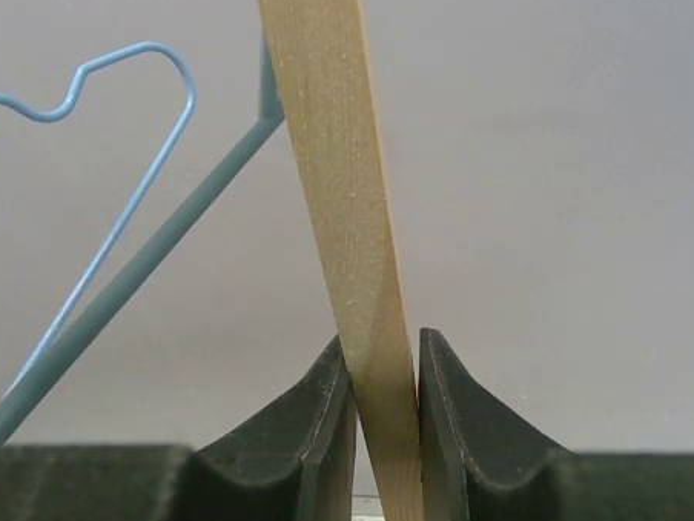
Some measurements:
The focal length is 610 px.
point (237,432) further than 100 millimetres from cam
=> no
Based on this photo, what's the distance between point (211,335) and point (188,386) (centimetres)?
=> 7.6 centimetres
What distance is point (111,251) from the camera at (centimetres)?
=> 44.1 centimetres
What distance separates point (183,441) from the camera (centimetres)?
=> 59.3 centimetres
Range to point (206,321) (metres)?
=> 0.469 metres
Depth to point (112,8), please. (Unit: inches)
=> 12.6 inches
